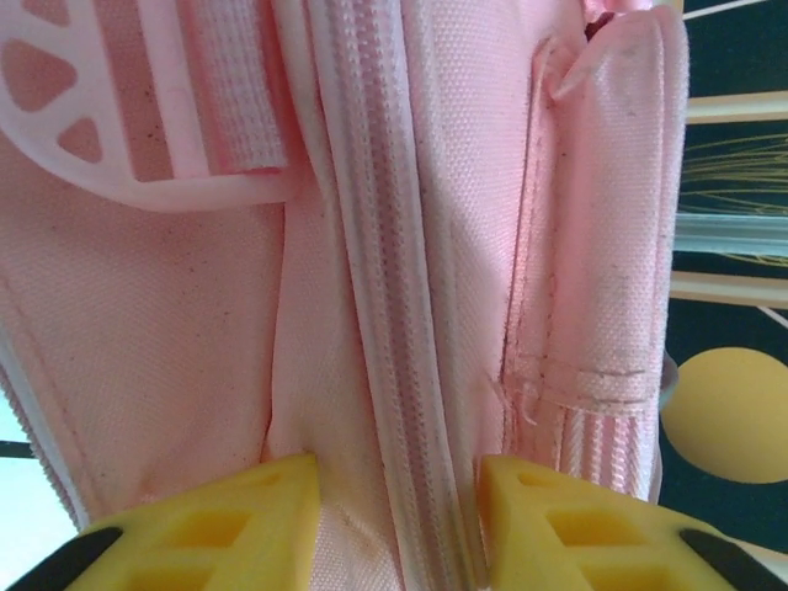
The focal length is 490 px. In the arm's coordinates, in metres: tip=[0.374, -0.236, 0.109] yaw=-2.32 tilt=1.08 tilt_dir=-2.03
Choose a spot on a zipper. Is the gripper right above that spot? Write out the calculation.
Zipper: at (360, 37)
Spot straight below the gripper: (399, 475)
Offset right in the picture ≈ -0.011 m
Offset up in the picture ≈ 0.075 m
Picture right, in the arm's axes = (cos(yaw), sin(yaw)) = (cos(-2.32), sin(-2.32)) = (-0.681, -0.732)
Picture up, in the arm's axes = (-sin(yaw), cos(yaw)) = (0.732, -0.681)
Move = offset right · picture right + offset up · picture up = -0.011 · (-0.681, -0.732) + 0.075 · (0.732, -0.681) = (0.062, -0.043) m
New position = tip + move = (0.374, -0.236) + (0.062, -0.043) = (0.436, -0.279) m
Distance to move = √(0.062² + (-0.043)²) = 0.075 m
Lined up (within 0.02 m)? 0.075 ≥ 0.02, so no
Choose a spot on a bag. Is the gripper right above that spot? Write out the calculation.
Bag: at (357, 233)
Spot straight below the gripper: (399, 475)
Offset right in the picture ≈ -0.008 m
Offset up in the picture ≈ 0.046 m
Picture right, in the arm's axes = (cos(yaw), sin(yaw)) = (cos(-2.32), sin(-2.32)) = (-0.681, -0.732)
Picture up, in the arm's axes = (-sin(yaw), cos(yaw)) = (0.732, -0.681)
Move = offset right · picture right + offset up · picture up = -0.008 · (-0.681, -0.732) + 0.046 · (0.732, -0.681) = (0.039, -0.025) m
New position = tip + move = (0.374, -0.236) + (0.039, -0.025) = (0.413, -0.261) m
Distance to move = √(0.039² + (-0.025)²) = 0.046 m
Lined up (within 0.02 m)? 0.046 ≥ 0.02, so no
